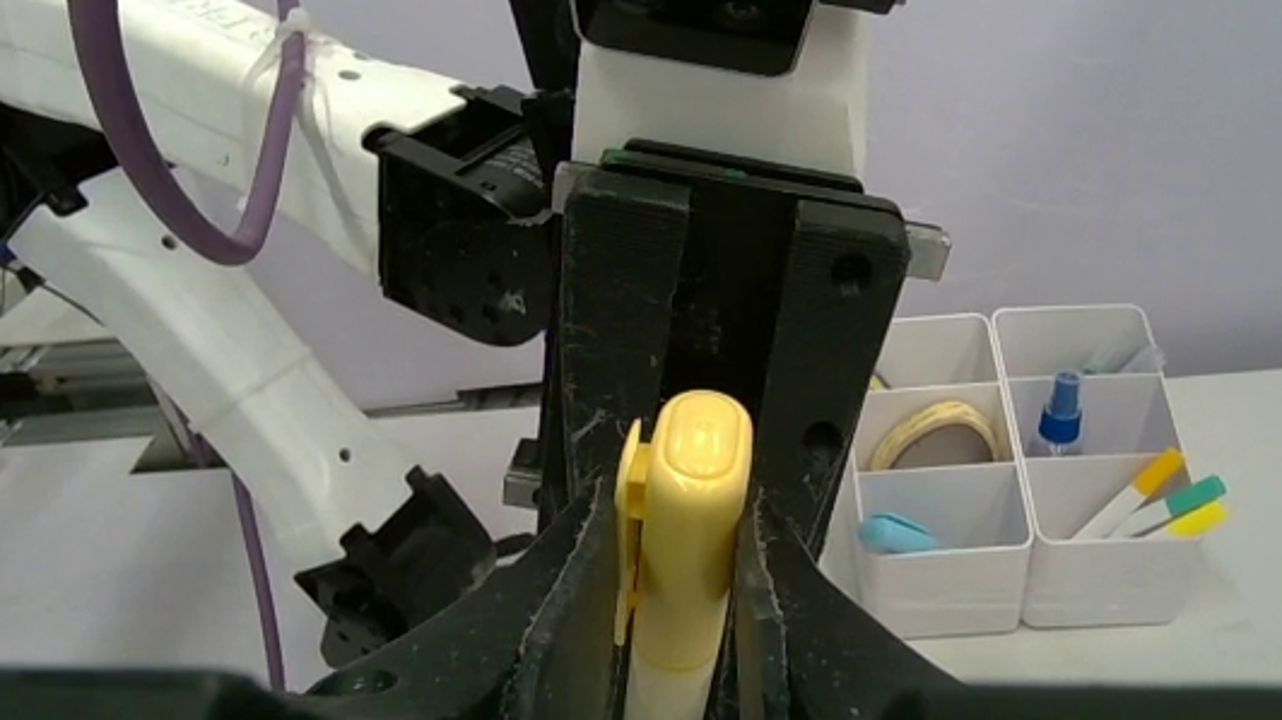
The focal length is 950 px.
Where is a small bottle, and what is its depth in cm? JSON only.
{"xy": [1059, 437], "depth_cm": 55.1}
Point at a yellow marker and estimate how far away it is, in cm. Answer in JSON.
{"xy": [1208, 516], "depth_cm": 51.5}
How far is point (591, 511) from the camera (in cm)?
12.9
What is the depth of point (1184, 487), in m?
0.519
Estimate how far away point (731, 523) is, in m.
0.125
